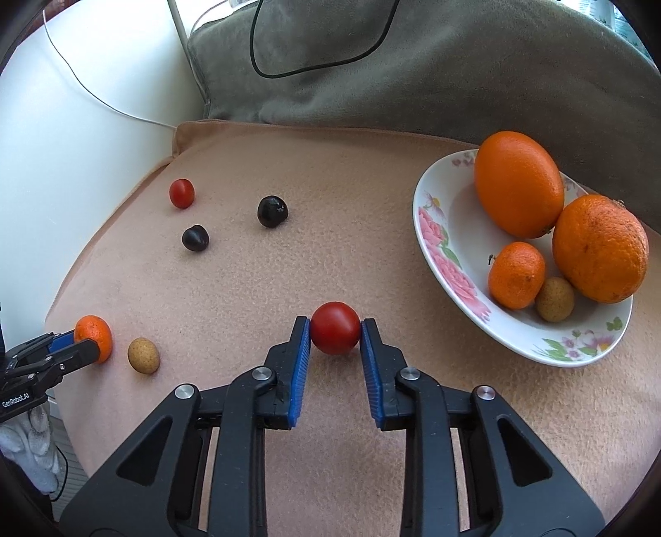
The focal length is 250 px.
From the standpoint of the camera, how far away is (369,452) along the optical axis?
9.3 centimetres

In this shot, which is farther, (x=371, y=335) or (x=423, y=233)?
(x=423, y=233)

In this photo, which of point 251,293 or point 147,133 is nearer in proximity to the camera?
point 251,293

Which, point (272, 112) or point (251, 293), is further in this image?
point (272, 112)

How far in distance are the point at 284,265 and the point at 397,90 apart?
178mm

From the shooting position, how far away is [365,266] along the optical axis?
159 mm

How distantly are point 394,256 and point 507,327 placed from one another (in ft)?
0.28

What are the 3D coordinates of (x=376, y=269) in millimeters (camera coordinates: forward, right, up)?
(156, 27, -5)

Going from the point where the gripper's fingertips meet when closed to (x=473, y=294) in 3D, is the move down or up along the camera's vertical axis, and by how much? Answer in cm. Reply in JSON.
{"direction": "up", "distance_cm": 2.0}

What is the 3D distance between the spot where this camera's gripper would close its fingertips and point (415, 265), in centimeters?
6.5

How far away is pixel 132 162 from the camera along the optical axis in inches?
11.16

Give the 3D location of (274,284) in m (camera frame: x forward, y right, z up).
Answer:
(0.163, -0.037, -0.016)

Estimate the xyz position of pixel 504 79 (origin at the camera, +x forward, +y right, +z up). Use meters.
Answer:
(0.127, 0.136, 0.144)

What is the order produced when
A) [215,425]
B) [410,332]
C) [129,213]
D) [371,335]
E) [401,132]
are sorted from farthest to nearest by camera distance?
[129,213]
[401,132]
[410,332]
[371,335]
[215,425]

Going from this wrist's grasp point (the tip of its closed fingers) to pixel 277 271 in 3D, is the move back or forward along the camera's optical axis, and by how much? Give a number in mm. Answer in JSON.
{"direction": "forward", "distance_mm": 41}

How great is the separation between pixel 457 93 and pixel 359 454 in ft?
0.84

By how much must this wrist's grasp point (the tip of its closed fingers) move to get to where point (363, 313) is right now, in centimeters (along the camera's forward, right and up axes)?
(1.1, 1.6, 0.7)

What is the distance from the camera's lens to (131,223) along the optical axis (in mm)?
256

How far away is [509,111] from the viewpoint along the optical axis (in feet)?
0.49

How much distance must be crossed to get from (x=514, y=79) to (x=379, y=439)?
259mm

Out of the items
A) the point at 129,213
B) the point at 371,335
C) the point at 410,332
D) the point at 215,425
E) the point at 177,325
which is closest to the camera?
the point at 215,425

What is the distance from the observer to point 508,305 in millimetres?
109

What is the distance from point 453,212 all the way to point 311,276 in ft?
0.34

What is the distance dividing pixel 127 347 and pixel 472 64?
354mm

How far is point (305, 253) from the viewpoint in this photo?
0.17 meters

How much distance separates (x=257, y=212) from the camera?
7.59 inches

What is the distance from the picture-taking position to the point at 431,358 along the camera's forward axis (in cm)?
11.7
